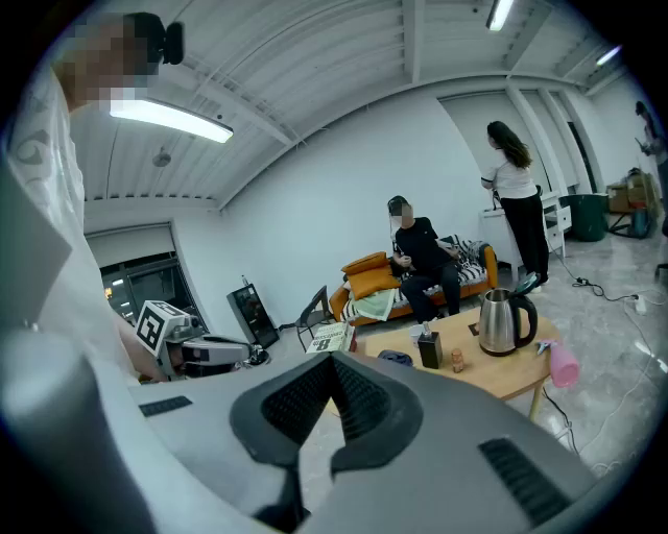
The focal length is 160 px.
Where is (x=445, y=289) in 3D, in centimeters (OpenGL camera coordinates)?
(90.0, -12.5, -111.9)

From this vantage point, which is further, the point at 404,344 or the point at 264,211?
the point at 264,211

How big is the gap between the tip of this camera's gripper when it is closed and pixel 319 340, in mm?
679

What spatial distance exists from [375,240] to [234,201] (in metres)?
2.648

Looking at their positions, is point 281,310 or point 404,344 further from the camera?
point 281,310

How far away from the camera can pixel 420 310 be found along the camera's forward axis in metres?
1.265

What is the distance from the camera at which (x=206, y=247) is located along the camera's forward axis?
2233 millimetres

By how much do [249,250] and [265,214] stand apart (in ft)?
2.425

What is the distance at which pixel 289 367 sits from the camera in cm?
7.8

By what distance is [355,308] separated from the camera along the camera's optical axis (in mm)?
1588

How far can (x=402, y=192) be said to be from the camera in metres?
1.754

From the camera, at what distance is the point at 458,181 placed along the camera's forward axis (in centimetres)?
148.9

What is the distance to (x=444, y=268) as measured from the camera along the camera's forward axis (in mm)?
1170

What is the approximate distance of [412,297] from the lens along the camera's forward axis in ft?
4.194

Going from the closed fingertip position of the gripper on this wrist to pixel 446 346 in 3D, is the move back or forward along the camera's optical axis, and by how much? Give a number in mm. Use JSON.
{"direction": "forward", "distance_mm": 426}

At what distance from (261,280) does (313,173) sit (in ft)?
6.520

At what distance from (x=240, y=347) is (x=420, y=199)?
2.183 metres

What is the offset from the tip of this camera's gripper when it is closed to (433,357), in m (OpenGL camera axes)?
(0.351, -0.234, -0.347)

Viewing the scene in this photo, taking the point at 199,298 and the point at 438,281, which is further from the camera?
the point at 199,298

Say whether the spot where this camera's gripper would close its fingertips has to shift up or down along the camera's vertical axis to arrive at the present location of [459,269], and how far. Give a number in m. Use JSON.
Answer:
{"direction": "up", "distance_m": 0.094}

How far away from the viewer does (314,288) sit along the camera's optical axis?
8.012 ft

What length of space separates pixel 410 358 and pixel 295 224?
2224 millimetres

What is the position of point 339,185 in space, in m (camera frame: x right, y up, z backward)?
(0.083, 1.203, -1.970)

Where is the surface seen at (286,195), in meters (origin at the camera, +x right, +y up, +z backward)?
(-0.723, 1.206, -2.228)

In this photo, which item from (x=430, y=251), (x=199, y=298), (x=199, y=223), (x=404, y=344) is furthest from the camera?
(x=199, y=223)

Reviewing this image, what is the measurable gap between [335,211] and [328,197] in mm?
223

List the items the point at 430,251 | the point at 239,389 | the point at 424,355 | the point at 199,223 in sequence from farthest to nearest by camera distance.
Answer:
the point at 199,223, the point at 430,251, the point at 424,355, the point at 239,389
